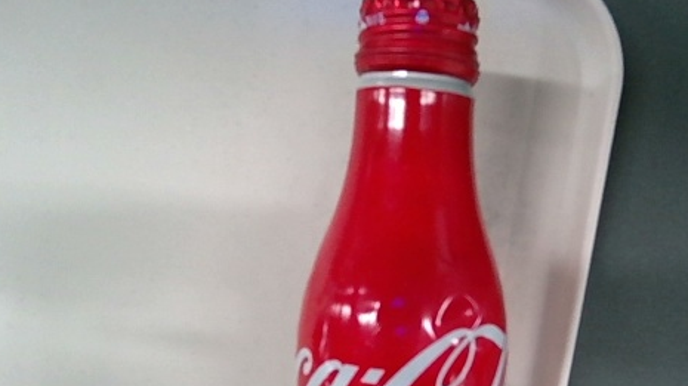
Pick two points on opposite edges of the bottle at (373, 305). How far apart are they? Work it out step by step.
Real span ≈ 4.5 cm
Edge pixels: (304, 305), (502, 306)
Span in pixels = sqrt((502 - 304)^2 + (306 - 305)^2) = 198 px
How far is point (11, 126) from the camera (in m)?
0.191
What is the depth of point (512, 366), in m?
0.198
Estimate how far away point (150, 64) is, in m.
0.188
